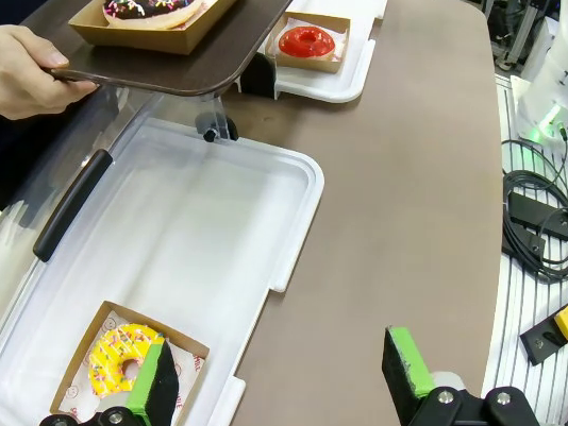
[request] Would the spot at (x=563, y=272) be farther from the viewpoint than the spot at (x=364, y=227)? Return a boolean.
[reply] true
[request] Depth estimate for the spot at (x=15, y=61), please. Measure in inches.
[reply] 10.0
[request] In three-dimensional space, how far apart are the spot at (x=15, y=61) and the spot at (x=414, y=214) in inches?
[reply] 18.4
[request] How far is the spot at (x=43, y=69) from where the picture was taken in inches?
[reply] 11.0
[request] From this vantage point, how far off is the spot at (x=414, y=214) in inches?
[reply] 18.5
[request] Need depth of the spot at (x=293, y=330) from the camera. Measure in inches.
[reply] 15.5
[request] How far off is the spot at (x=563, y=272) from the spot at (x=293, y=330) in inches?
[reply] 20.7
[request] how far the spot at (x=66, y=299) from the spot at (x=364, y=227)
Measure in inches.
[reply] 14.7
